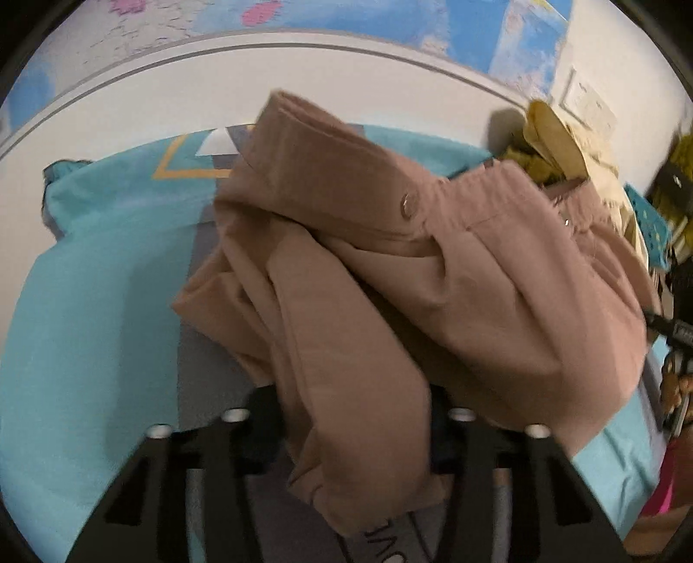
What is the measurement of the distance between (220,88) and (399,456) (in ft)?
1.000

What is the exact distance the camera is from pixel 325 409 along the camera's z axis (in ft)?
0.230

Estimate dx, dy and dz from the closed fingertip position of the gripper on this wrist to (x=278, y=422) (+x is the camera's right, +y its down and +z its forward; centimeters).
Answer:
(-2.0, 0.3, -5.5)

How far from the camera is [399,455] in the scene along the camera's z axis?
0.221ft

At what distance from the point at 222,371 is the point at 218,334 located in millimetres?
38

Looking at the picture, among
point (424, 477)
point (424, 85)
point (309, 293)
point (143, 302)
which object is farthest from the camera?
point (424, 85)

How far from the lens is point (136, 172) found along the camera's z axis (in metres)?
0.204

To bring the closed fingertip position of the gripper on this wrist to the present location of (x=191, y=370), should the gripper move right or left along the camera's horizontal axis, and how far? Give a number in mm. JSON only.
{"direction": "left", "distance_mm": 92}

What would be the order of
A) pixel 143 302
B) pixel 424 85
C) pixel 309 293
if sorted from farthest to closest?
pixel 424 85
pixel 143 302
pixel 309 293

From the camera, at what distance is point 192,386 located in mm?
136

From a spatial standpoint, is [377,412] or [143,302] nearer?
[377,412]

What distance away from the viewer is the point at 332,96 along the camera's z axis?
22.3 cm

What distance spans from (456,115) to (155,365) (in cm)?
41.1

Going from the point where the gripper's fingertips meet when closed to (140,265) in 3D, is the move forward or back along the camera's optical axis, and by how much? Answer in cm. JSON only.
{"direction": "forward", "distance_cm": 4.8}

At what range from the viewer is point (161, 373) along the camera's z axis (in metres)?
0.136

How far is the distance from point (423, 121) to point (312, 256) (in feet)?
0.961

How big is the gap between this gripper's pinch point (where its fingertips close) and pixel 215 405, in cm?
7.7

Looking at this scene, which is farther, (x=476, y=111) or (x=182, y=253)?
(x=476, y=111)

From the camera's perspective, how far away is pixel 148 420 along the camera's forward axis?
11.7 cm

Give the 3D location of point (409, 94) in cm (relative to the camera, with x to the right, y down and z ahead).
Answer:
(7.6, -23.8, 23.6)

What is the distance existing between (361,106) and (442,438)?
310mm

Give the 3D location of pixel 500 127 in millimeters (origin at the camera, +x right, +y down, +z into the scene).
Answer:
(232, -257, 285)

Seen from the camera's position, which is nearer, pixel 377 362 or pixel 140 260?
pixel 377 362

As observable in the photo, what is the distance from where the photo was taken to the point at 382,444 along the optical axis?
0.222 feet

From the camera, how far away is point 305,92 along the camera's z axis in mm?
211

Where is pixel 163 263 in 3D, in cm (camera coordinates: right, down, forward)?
(-14.7, -3.0, 18.2)

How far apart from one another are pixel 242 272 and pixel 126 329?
0.128 metres
